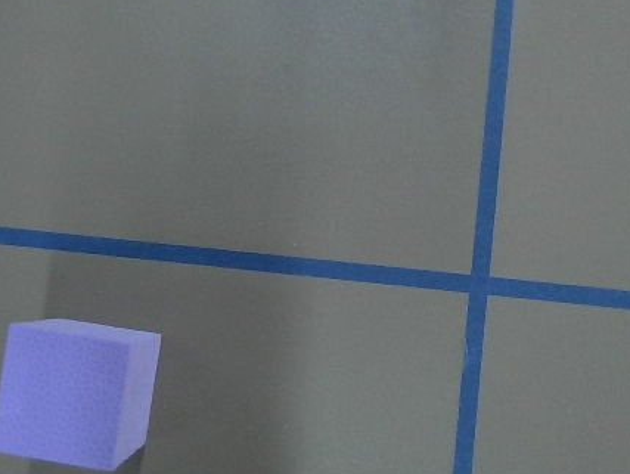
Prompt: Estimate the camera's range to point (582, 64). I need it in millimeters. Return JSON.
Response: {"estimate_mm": 384}

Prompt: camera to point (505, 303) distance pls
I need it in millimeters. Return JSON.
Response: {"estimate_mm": 378}

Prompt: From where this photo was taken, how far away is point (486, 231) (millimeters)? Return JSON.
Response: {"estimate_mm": 380}

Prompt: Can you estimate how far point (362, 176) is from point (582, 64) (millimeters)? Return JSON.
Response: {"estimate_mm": 136}

